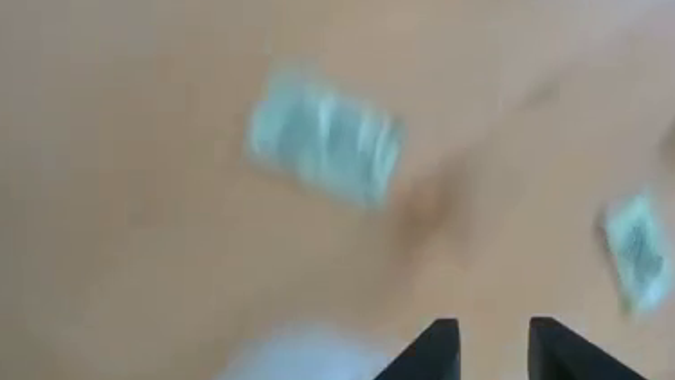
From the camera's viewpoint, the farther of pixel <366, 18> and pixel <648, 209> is pixel <648, 209>.
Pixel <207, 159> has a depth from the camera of 23.1 cm.
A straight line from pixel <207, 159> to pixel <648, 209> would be 22.6 cm long.
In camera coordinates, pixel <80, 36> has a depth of 21.8 cm.
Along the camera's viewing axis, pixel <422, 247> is 25.9 cm out.
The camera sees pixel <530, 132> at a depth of 27.1 cm.
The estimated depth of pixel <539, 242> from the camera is 27.6 cm.
